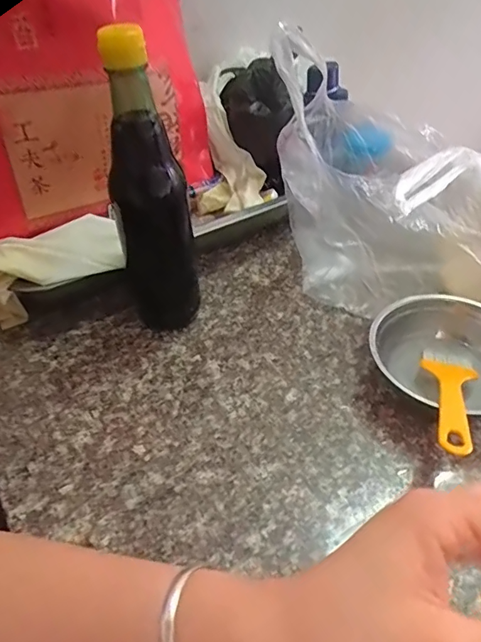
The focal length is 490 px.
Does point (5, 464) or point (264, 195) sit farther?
point (264, 195)

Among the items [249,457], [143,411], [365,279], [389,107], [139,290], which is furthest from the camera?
[389,107]

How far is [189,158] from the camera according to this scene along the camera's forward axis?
52.5 centimetres

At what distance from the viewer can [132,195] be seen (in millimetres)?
379

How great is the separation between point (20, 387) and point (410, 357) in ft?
1.093

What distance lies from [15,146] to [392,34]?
28.85 inches

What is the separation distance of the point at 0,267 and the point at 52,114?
158 millimetres

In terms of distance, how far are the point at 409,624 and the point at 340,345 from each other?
0.285 meters

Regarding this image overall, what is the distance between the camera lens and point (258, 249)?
1.798 feet

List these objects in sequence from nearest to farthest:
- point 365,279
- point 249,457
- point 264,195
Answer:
point 249,457
point 365,279
point 264,195

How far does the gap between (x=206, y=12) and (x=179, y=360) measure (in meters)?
0.406

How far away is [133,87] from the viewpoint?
0.345 meters

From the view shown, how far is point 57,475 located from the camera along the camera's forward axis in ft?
1.151

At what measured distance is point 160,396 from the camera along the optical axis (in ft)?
1.316

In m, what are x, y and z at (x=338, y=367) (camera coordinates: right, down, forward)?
(0.083, 0.040, 0.414)

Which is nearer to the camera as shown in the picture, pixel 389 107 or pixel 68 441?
pixel 68 441

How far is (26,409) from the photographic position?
398 millimetres

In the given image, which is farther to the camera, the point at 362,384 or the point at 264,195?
the point at 264,195

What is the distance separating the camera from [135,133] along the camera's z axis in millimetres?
350

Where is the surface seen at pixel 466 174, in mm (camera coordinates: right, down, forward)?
(188, -122, 406)

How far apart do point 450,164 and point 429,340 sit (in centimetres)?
14.5

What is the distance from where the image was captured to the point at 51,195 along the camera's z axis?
0.458 meters

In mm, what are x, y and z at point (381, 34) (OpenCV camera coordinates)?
(246, -501, 854)
